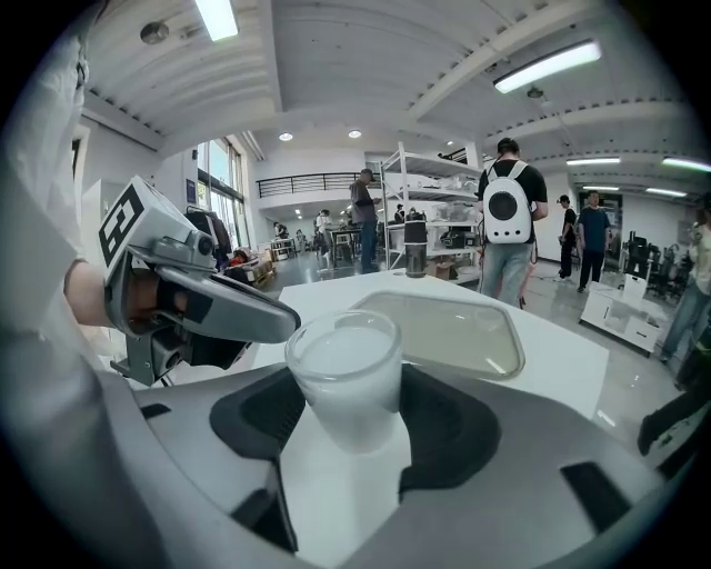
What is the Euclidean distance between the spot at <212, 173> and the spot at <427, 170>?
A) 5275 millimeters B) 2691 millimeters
A) 5275 millimeters
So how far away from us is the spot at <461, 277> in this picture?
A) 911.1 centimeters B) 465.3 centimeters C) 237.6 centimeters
C) 237.6 centimeters
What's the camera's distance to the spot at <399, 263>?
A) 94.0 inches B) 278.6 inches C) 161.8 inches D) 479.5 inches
A) 94.0 inches
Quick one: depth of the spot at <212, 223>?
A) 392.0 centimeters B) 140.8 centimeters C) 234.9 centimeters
C) 234.9 centimeters
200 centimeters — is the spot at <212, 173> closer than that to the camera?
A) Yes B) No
B) No
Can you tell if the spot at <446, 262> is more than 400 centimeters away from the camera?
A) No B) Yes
A) No
